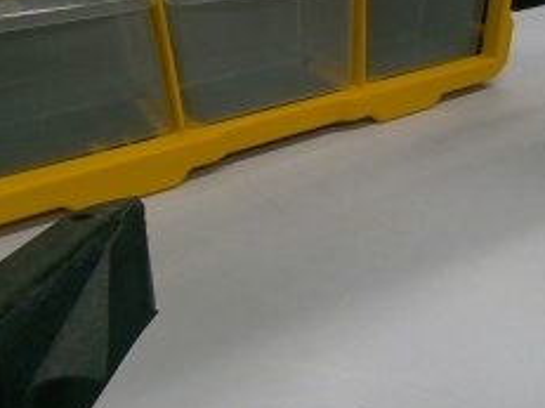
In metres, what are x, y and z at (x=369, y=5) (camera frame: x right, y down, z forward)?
(0.060, -0.123, 0.311)

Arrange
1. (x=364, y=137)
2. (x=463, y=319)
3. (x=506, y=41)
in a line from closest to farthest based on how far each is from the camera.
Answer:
1. (x=463, y=319)
2. (x=364, y=137)
3. (x=506, y=41)

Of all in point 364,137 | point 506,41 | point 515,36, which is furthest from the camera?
point 515,36

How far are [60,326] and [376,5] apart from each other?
29.4cm

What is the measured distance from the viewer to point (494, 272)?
0.211m

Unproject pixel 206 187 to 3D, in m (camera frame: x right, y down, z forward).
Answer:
(-0.035, -0.009, 0.288)

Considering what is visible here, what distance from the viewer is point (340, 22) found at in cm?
30.6

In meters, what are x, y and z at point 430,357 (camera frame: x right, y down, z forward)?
(0.056, 0.054, 0.177)

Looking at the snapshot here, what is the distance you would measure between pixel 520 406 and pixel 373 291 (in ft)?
0.231

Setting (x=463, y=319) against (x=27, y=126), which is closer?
(x=463, y=319)

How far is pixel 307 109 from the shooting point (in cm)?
31.4

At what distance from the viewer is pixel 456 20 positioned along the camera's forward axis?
0.351 metres

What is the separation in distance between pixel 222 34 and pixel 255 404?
0.619 feet

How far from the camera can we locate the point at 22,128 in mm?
253

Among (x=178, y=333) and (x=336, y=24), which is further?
(x=336, y=24)

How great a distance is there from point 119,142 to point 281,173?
8.7 cm

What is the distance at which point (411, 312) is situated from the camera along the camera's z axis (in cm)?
19.6

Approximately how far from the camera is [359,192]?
272 millimetres

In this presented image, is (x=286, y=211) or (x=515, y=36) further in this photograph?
(x=515, y=36)

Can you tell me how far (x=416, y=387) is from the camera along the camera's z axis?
16.7 centimetres

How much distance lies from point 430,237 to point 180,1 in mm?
163

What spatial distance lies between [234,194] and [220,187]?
0.012 metres

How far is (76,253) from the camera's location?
7.7 cm
